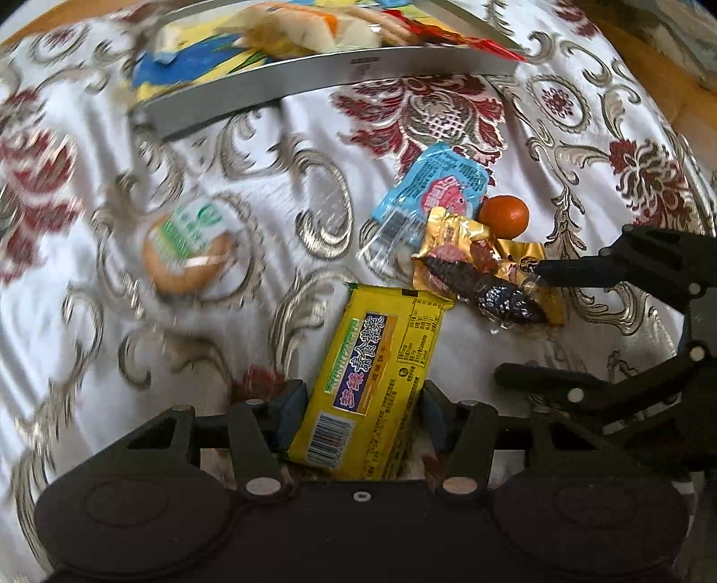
Estimate the camera's range to the spot at (482, 44). [centimetres] Digits only. 18.1
Estimate the camera's range to the spot at (254, 250). [centimetres] Digits only. 17.3
Estimate the camera's range to the spot at (194, 274). [centimetres] Digits only. 15.0
